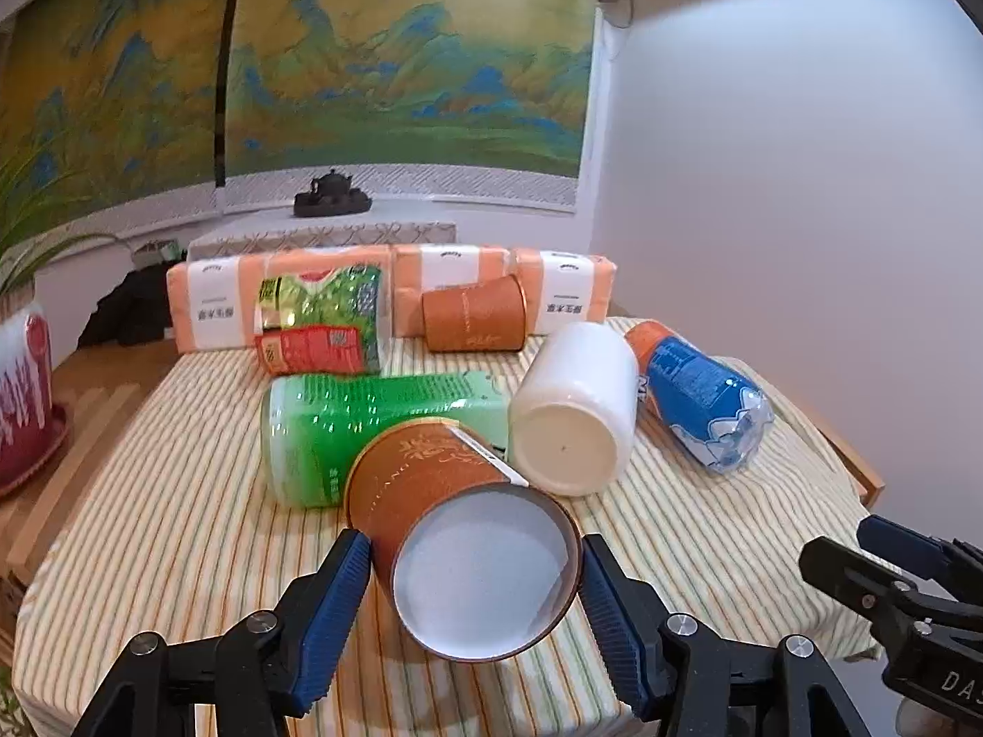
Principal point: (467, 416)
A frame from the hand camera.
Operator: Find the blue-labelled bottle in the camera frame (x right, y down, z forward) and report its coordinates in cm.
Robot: (14.8, -1.9, 24.9)
